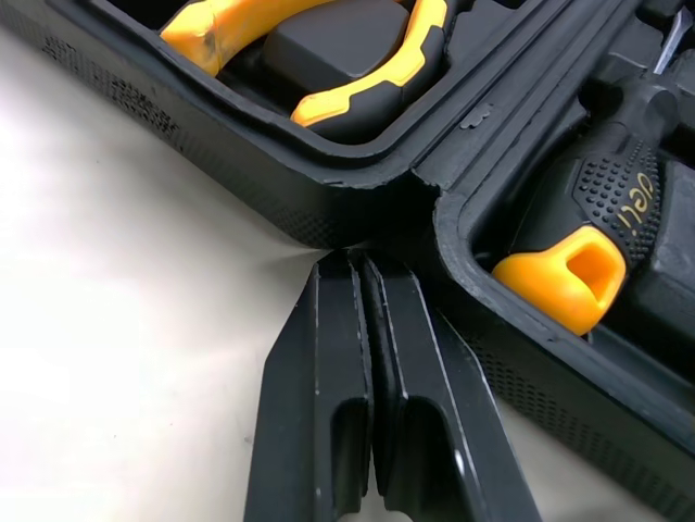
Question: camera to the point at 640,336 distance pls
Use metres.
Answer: That's 0.089 m.

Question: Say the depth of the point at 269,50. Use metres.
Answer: I'd say 0.105 m.

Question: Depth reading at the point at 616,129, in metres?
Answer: It's about 0.100 m away.

